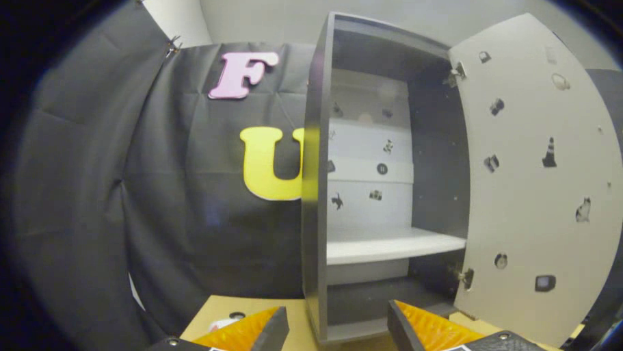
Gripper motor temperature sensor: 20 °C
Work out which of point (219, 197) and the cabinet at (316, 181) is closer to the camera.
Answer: cabinet at (316, 181)
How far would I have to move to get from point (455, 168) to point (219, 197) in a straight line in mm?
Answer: 814
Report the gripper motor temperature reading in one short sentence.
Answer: The gripper motor temperature reads 20 °C.
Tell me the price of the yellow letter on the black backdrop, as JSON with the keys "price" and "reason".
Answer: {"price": null, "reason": "The price can't be told from the photo."}
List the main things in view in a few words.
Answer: Open cabinet, pink F, yellow U, black backdrop, orange-tipped gripper
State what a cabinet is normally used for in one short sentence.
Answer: A cabinet is normally used for storing things.
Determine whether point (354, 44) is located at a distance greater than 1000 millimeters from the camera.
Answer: no
